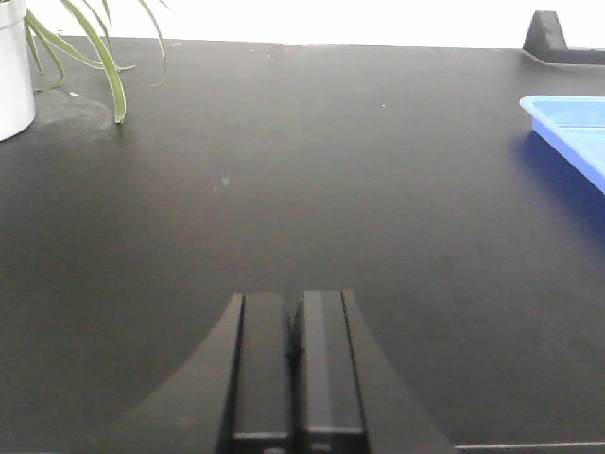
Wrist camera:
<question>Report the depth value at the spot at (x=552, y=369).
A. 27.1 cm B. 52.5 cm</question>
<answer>A.</answer>
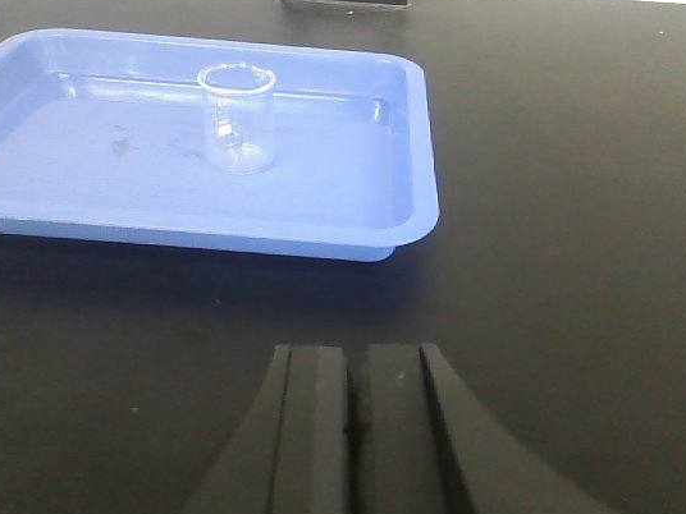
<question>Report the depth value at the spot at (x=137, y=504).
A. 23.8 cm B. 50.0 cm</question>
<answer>A.</answer>
